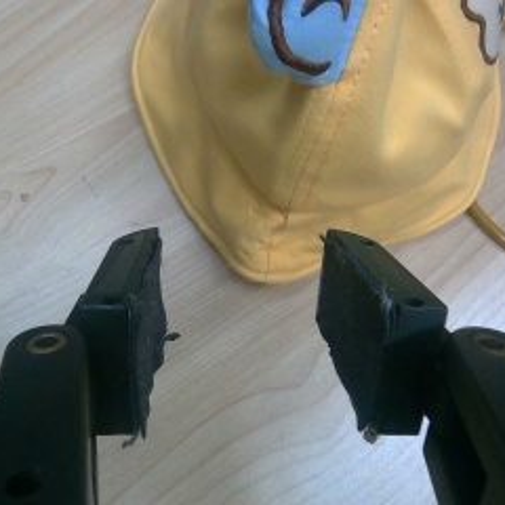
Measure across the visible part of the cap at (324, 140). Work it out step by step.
Actual span ~ 17.3 cm
Edge pixels: (152, 140), (493, 140)
Apparent span = 493 - 152 = 341 px
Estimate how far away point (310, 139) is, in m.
0.154
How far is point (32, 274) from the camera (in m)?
0.226
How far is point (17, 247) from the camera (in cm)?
22.9
